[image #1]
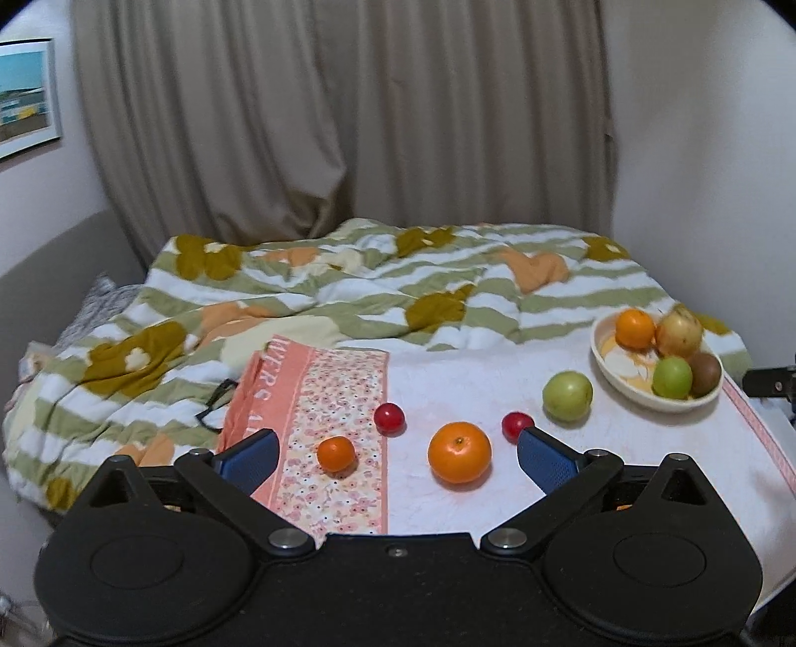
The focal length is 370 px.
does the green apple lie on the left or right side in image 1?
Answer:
right
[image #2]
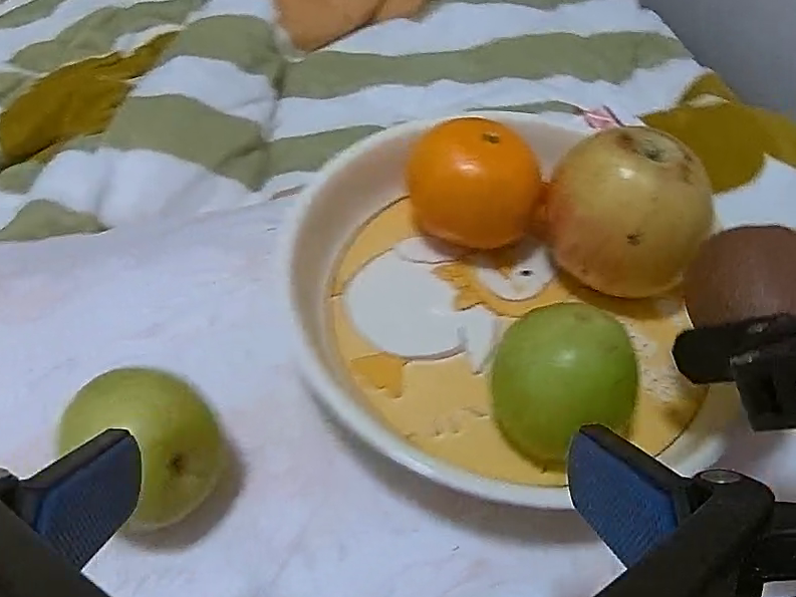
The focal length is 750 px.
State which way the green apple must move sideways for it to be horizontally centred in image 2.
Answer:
right
